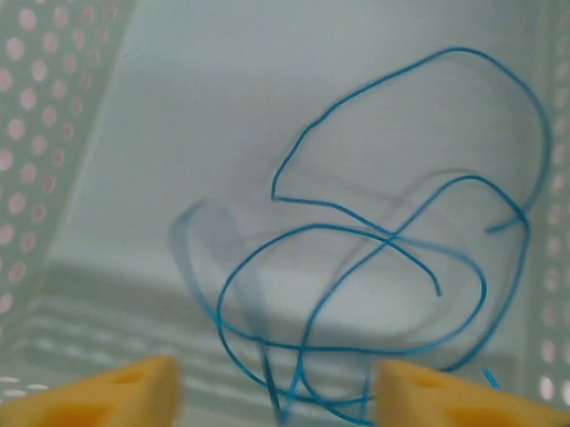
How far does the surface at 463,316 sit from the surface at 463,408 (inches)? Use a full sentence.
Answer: The distance from the surface at 463,408 to the surface at 463,316 is 5.6 in.
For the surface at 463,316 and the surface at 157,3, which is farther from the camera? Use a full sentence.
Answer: Of the surface at 463,316 and the surface at 157,3, the more remote from the camera is the surface at 157,3.
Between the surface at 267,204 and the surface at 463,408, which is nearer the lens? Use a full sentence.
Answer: In the depth comparison of the surface at 463,408 and the surface at 267,204, the closer one is the surface at 463,408.
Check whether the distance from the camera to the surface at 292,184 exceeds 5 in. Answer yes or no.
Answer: yes
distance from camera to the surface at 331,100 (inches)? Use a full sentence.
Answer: Seen from the camera, the surface at 331,100 lies at a depth of 9.3 in.
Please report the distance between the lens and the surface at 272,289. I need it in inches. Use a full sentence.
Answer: The surface at 272,289 appears at a camera distance of 8.3 in.
